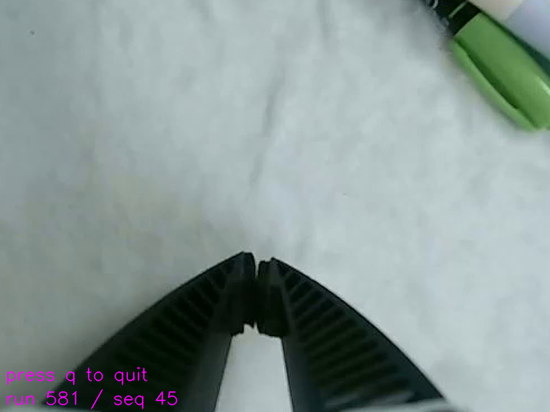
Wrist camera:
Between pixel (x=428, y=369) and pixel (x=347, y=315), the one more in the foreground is pixel (x=347, y=315).
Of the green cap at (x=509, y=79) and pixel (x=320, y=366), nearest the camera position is pixel (x=320, y=366).
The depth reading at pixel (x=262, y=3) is 15 cm.
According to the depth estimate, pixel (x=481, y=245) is 15 cm from the camera.
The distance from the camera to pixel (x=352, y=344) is 10 cm.
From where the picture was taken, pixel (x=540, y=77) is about 14 cm away.
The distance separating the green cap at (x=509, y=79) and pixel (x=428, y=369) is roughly 8 cm.
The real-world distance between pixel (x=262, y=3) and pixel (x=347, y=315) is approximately 10 cm.
